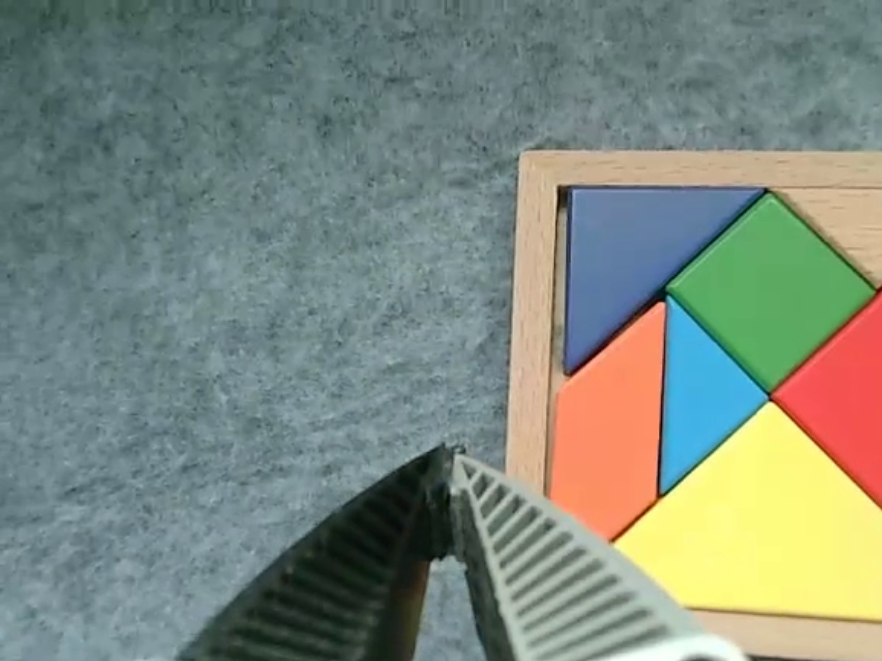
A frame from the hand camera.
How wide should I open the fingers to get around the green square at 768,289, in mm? 34 mm.
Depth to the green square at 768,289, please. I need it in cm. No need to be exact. 17 cm.
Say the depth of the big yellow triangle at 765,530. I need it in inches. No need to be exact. 6 in.
